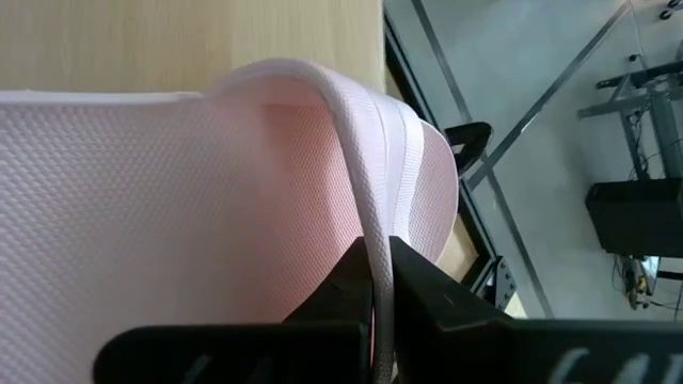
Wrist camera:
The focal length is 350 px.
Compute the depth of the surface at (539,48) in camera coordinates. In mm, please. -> approximately 2581 mm
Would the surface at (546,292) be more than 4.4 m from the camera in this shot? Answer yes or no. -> no
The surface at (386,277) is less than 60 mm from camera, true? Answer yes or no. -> no
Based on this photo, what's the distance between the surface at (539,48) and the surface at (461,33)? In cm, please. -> approximately 97.4 cm
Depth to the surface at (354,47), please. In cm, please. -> approximately 18.9 cm
